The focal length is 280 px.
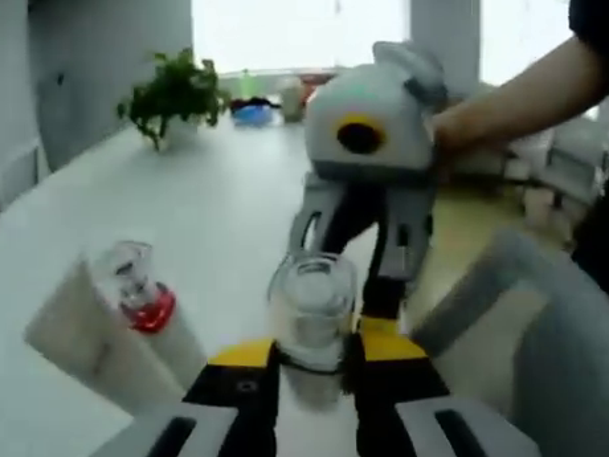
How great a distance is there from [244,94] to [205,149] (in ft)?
2.811

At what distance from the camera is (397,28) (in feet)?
5.801

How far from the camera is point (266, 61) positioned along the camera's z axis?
201.3cm

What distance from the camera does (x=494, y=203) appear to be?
2.038 metres

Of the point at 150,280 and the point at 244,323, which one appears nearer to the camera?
the point at 150,280

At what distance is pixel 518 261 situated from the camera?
185 mm

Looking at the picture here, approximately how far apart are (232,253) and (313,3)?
2.224 metres

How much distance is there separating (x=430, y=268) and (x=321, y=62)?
1757mm

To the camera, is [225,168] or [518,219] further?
[518,219]

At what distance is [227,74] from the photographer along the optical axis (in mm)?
2051

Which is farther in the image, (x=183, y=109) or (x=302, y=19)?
(x=302, y=19)

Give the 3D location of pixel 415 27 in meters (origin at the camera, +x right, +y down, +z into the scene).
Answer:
(0.893, -1.600, 1.712)

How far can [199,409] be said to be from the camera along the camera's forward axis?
0.188 feet

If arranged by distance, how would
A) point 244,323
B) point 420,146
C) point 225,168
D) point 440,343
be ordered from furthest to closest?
point 225,168
point 244,323
point 440,343
point 420,146

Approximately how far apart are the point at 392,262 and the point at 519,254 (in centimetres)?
13.6

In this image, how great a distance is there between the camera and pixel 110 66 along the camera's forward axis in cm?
194.0

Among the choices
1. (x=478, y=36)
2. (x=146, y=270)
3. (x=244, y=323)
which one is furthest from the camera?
(x=478, y=36)

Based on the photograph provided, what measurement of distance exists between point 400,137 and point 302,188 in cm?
45.7

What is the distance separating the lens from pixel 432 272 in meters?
1.466

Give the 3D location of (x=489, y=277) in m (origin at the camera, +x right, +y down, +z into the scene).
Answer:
(0.162, 0.047, 0.208)

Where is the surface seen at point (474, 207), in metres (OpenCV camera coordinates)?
(1.386, -0.149, 1.998)

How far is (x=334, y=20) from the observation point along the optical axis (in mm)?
1782

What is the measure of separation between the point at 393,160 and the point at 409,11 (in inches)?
93.65
